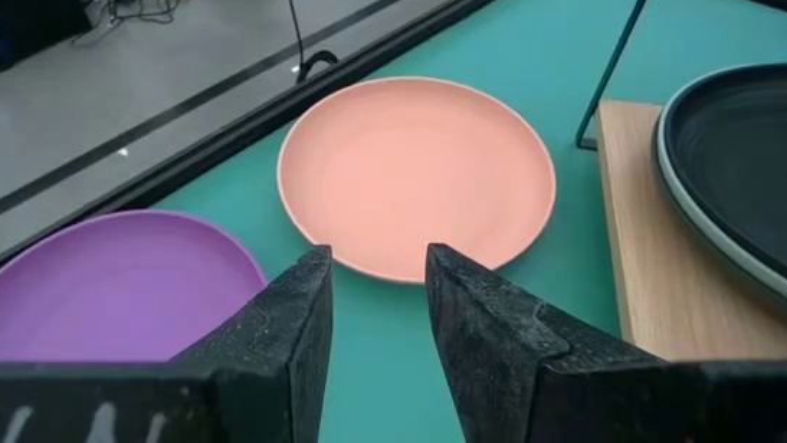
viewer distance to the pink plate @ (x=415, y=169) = 35.8 cm.
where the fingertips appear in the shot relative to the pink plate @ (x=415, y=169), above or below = Below.
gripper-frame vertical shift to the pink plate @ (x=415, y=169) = Down by 5.3 cm.
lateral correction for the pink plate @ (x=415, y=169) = Right.
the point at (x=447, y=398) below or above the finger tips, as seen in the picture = Below.
